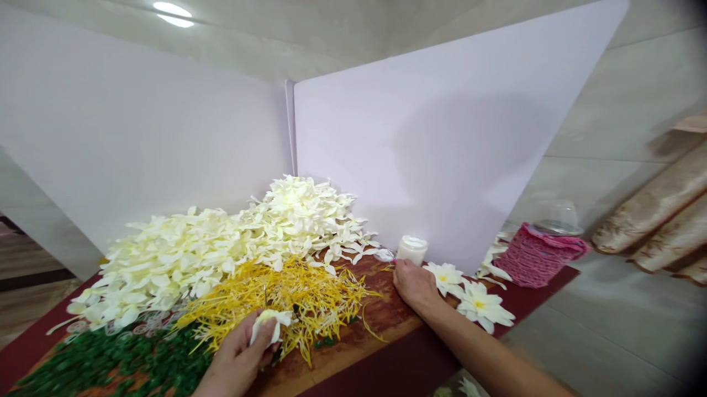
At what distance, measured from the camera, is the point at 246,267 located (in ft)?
1.17

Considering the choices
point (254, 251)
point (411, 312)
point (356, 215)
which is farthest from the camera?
point (356, 215)

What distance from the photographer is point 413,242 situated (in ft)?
1.46

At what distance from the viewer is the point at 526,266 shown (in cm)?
37.4

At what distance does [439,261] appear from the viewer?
0.44m

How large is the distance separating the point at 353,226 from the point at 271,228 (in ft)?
0.78

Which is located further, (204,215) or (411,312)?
(204,215)

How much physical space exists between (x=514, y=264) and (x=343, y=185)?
0.49 meters

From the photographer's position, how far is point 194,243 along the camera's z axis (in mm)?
369

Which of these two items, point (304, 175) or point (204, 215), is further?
point (304, 175)

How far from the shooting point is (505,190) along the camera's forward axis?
1.047 feet

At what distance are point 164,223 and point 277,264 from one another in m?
0.27

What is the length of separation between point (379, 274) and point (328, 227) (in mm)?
199

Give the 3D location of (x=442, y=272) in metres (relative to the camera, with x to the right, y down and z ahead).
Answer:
(0.222, 0.225, 0.395)

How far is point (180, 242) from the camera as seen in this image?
0.36 meters

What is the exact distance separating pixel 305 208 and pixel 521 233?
49.9 cm

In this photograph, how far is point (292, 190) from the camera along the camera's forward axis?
46.0 cm

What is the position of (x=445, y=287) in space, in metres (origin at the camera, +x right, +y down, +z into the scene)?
(0.211, 0.250, 0.364)

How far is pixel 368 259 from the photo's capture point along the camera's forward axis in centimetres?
47.7

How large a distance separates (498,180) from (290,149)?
585mm

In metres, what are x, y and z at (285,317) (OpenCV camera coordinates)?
(-0.087, 0.228, 0.249)

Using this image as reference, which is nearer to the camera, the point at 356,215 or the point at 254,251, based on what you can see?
the point at 254,251

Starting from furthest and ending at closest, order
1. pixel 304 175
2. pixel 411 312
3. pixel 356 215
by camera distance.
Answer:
pixel 304 175 > pixel 356 215 > pixel 411 312
